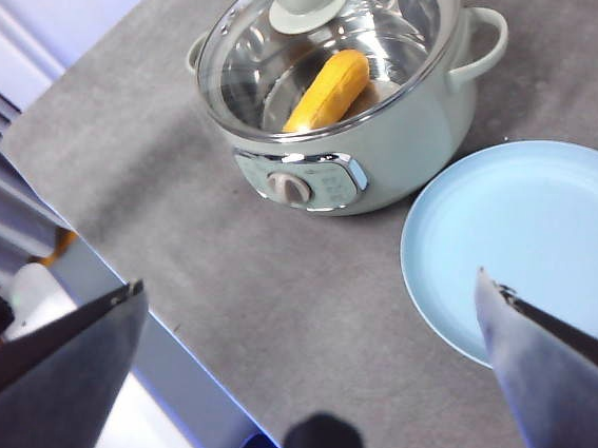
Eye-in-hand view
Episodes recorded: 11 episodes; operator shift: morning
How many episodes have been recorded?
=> 11 episodes have been recorded.
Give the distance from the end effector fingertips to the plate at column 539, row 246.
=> 31 centimeters.
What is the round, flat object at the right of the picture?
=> It is a light blue plate.
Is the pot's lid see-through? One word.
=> Yes
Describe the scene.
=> A pale green electric pot with a glass lid sits on a grey surface, with a yellow, elongated object inside it. An empty light blue plate is to its right. Parts of the gripper show at the lower edges of the photo.
